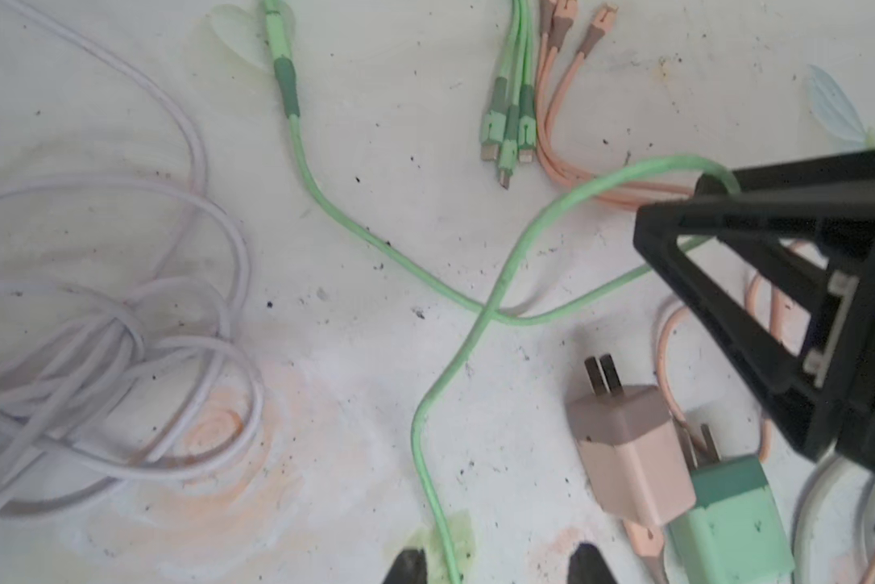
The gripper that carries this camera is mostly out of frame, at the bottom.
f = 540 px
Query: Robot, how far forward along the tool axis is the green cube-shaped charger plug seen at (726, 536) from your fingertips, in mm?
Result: 94 mm
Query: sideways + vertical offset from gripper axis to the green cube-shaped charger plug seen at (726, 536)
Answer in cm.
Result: right: 9.3 cm; down: 10.6 cm
